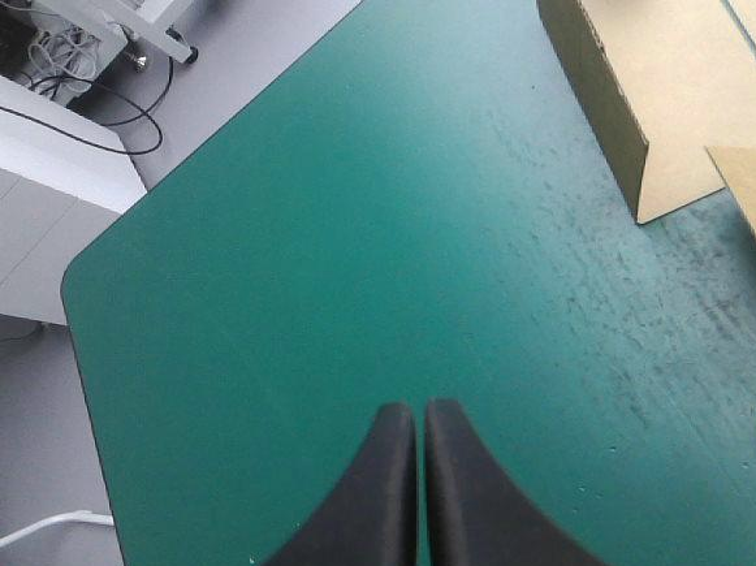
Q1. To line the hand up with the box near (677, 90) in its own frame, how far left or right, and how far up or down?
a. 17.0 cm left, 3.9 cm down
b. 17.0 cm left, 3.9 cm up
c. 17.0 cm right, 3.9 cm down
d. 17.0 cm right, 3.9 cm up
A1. d

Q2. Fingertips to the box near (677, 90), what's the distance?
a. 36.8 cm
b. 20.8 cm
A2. a

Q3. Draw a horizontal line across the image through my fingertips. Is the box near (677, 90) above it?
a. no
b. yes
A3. b

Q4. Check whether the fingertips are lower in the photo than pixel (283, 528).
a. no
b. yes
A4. a

